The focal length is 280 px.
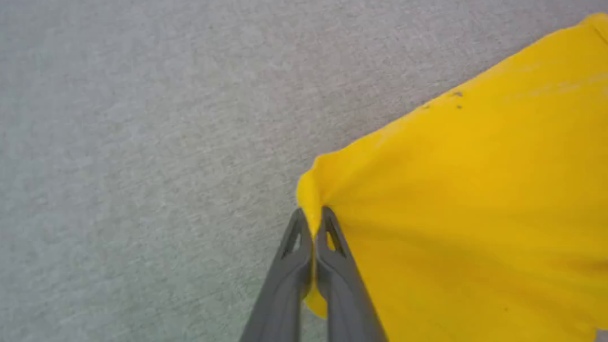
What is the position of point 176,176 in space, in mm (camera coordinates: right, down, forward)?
(-56, 2, 126)

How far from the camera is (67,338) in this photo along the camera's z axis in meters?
0.108

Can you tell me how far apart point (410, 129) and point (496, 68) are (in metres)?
0.062

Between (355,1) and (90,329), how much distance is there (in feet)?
0.664

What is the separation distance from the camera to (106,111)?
139mm

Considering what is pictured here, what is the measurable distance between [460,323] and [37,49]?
25.1 centimetres

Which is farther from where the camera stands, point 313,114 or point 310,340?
point 313,114

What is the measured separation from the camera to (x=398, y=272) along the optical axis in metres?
0.109

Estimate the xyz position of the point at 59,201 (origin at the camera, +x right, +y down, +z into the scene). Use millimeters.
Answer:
(-106, 13, 125)

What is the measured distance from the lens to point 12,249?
0.391 feet

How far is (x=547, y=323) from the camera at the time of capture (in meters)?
0.101

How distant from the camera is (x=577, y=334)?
99 mm

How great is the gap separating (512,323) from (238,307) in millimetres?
108

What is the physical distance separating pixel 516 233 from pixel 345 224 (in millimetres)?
72

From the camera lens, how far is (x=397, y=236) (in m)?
0.110

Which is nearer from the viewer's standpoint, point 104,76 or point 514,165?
point 514,165

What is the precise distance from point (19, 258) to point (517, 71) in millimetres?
242

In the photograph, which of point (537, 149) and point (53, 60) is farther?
point (53, 60)

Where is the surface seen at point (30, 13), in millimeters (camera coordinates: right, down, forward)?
(-167, -96, 171)

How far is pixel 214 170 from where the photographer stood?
0.126m

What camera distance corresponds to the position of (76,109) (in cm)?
14.1
